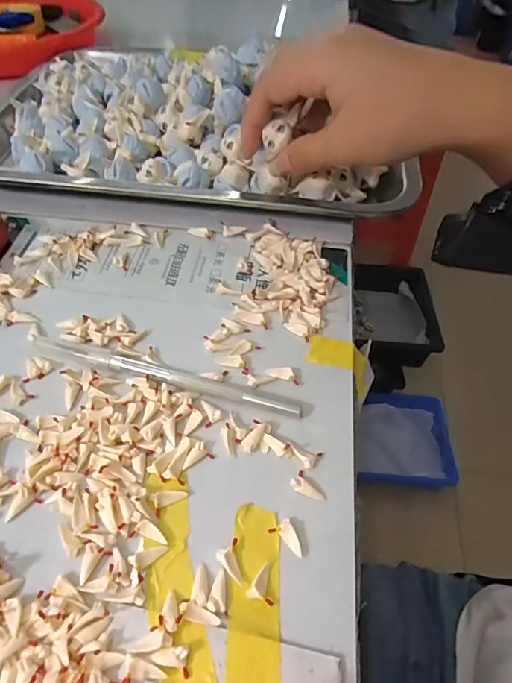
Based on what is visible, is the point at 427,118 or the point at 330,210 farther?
the point at 330,210

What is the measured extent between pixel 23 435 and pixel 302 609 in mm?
150

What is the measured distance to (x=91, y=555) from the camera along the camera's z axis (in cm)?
15.6

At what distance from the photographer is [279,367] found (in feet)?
0.76

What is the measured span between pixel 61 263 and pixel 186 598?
226mm

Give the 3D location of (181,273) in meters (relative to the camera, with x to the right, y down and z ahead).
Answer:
(-0.050, -0.043, 0.285)

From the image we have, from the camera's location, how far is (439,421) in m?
1.08

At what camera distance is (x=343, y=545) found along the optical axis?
17.4cm

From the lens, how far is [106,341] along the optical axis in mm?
237

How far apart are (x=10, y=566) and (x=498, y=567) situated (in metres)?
1.12

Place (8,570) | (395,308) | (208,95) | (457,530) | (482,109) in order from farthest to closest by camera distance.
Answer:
(395,308) → (457,530) → (208,95) → (482,109) → (8,570)

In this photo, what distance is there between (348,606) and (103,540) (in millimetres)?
103

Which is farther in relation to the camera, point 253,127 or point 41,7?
point 41,7

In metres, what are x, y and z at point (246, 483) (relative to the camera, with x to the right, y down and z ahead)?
(-0.005, 0.066, 0.189)

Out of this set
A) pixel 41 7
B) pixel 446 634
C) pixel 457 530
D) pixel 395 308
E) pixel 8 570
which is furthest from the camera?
pixel 395 308

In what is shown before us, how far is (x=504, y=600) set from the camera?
0.30 metres

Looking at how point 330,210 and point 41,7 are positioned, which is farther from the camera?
point 41,7

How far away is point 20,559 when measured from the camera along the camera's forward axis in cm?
15.6

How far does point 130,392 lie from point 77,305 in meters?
0.08

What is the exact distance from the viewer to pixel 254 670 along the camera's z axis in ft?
0.45

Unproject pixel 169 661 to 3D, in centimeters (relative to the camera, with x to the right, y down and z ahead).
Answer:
(-3.0, 11.4, 13.2)

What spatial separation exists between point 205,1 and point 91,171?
28.25 inches

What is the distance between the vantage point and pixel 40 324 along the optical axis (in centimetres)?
24.5
